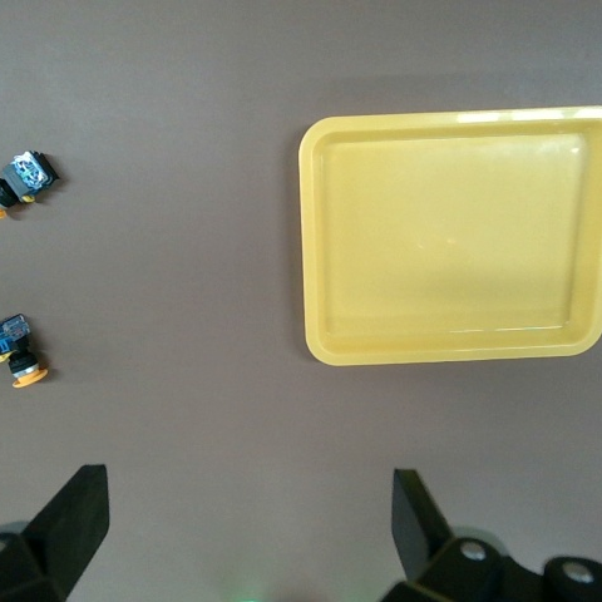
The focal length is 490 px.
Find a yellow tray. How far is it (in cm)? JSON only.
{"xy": [460, 231], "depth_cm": 53.3}
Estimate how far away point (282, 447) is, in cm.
60.6
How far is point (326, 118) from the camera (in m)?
0.480
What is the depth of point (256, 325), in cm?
56.5
